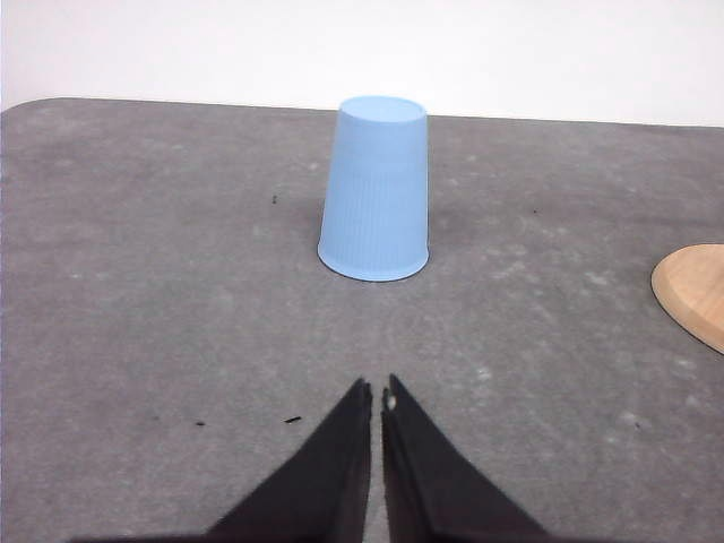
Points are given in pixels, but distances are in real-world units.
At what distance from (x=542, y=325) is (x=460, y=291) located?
58 millimetres

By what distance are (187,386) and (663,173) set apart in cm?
53.8

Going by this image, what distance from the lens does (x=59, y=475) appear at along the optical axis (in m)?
0.222

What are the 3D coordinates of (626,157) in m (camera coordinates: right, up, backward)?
(0.292, 0.133, -0.605)

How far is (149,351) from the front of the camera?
29.0 cm

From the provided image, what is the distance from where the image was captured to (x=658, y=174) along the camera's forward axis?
0.565 meters

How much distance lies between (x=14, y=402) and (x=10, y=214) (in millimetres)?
219

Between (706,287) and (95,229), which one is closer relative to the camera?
(706,287)

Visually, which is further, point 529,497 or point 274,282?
point 274,282

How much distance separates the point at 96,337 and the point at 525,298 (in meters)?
0.270

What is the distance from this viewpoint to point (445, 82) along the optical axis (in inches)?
26.78

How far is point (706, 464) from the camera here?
248 millimetres

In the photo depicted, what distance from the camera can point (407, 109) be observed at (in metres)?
0.331

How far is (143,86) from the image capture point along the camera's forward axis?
2.179 ft

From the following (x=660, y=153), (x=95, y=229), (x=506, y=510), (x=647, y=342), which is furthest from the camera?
(x=660, y=153)

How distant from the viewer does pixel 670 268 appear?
37.9 centimetres

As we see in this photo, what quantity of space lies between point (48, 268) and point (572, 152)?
1.776ft

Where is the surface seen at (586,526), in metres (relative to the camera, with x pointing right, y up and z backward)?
(0.088, -0.108, -0.217)

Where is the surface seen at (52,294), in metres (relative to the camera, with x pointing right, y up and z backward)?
(-0.204, -0.015, -0.326)

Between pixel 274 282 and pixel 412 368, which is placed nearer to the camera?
pixel 412 368

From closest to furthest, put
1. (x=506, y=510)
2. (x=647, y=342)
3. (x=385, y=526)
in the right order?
(x=506, y=510) → (x=385, y=526) → (x=647, y=342)

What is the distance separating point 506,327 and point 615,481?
0.112 metres

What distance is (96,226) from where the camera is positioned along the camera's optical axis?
0.399 metres
